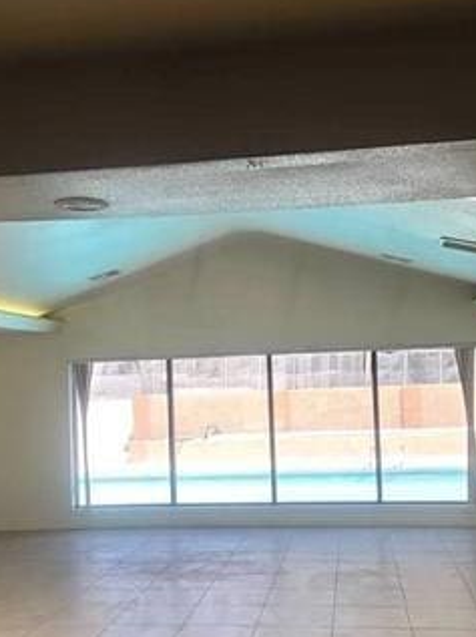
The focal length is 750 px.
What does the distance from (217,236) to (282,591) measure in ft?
12.7

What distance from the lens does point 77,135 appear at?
1.95 m

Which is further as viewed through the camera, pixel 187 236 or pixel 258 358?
pixel 258 358

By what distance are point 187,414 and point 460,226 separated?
4.75m

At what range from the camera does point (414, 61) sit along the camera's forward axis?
183 cm

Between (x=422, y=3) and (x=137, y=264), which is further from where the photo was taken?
(x=137, y=264)

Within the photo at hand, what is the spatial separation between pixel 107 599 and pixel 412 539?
130 inches

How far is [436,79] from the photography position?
5.95 ft

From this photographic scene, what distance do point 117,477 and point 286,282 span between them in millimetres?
3156

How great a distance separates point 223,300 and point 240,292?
0.21 m

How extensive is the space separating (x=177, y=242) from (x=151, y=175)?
5657 mm

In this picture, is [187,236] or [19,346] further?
[19,346]

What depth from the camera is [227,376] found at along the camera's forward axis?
9.12 m

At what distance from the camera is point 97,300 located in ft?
29.6

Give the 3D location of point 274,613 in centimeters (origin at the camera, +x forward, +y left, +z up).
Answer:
(522, -25, -208)

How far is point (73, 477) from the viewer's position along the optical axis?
8912mm

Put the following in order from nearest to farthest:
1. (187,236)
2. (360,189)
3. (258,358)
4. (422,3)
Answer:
(422,3), (360,189), (187,236), (258,358)

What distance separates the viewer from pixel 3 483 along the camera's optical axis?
8.98 m

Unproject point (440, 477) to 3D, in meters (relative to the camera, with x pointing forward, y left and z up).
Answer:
(8.60, -2.34, -1.83)

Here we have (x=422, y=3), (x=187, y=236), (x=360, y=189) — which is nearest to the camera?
(x=422, y=3)

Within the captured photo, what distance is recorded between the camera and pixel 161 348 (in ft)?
29.2

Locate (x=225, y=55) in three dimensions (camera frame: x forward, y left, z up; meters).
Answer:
(1.89, 0.03, 0.65)

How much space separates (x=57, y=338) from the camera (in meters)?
9.02
